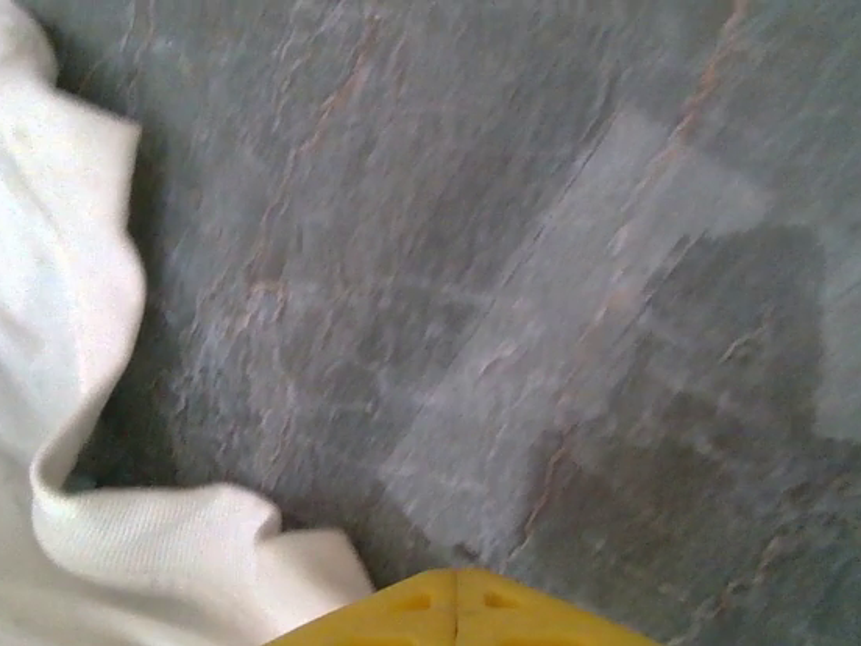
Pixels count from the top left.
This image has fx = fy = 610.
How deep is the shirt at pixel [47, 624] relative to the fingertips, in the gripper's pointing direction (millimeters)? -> 25
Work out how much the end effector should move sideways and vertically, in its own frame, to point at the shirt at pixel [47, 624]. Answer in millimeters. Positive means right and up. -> (-90, -35)
